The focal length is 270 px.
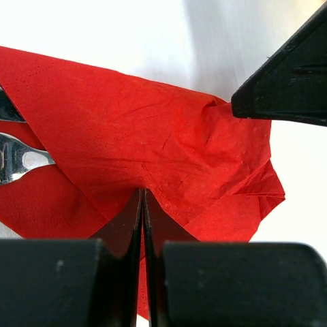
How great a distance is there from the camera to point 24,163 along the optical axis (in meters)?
0.131

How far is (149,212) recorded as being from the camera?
0.357ft

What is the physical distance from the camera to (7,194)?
0.128 meters

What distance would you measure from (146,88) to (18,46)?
0.228 ft

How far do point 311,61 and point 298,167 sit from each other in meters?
0.120

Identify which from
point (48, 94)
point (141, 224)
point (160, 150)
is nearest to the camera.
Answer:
point (141, 224)

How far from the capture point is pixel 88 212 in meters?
0.144

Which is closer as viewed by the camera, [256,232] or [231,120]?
[231,120]

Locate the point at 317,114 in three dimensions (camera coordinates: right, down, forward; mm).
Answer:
(70, -22, 125)

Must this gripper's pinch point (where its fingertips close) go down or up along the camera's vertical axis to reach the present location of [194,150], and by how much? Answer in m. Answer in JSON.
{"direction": "up", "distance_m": 0.027}

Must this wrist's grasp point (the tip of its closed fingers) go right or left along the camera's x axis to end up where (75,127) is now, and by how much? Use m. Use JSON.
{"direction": "left", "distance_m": 0.033}

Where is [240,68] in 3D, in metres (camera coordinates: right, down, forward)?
(0.054, -0.067, 0.193)

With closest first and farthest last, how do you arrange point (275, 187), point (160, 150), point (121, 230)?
1. point (121, 230)
2. point (160, 150)
3. point (275, 187)

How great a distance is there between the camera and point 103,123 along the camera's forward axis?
5.54 inches

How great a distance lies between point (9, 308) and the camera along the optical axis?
0.029m

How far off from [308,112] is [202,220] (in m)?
0.086

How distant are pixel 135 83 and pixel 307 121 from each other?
0.089 m

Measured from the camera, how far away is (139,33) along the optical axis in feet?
0.524

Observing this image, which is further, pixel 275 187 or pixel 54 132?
pixel 275 187

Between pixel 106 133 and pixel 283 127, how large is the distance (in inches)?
5.60

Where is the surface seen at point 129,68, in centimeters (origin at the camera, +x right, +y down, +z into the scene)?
(-2.0, -5.6, 15.7)

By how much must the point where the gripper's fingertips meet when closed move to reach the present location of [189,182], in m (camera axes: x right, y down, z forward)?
(0.028, -0.007, 0.013)

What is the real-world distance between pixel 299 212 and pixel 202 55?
0.145 meters

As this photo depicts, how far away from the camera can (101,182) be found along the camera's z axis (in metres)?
0.144

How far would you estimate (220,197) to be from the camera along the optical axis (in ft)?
0.565

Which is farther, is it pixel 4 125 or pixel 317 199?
pixel 317 199

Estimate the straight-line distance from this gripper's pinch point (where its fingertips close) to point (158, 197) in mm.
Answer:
13
